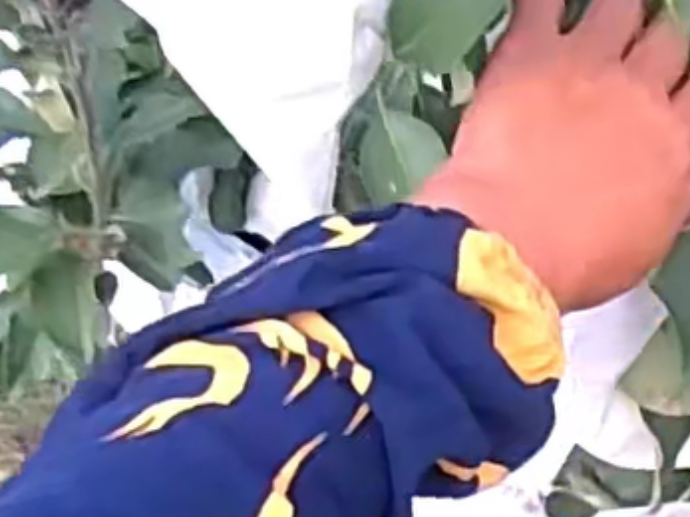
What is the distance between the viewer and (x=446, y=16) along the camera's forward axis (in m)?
0.38

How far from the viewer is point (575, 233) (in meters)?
0.39

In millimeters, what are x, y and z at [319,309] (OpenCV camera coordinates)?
(-7, 14, 336)

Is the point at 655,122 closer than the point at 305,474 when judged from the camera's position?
No

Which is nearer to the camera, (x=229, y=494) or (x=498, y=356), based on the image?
(x=229, y=494)

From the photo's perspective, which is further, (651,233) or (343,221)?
(651,233)

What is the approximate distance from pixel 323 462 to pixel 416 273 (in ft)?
0.19

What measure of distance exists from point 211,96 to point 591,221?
0.13 meters

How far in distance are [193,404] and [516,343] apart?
93 mm

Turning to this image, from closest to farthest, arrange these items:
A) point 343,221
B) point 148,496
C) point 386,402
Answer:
point 148,496 < point 386,402 < point 343,221

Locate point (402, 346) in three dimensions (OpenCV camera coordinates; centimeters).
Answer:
(1.5, 2.3, 32.2)

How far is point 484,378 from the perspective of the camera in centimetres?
34.1

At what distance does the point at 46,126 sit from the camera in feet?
2.44

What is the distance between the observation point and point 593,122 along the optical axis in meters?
0.41

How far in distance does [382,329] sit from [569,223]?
0.294 feet

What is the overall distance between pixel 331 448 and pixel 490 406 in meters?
0.05

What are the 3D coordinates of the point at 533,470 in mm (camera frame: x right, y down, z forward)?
(117, 132, 769)

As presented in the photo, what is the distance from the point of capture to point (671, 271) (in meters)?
0.46

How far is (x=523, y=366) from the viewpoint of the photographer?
0.35 meters

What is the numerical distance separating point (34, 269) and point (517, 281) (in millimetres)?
575

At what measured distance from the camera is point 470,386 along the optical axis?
338 mm

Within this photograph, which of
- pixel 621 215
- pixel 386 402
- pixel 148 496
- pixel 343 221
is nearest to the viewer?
pixel 148 496

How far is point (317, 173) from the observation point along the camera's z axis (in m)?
0.42
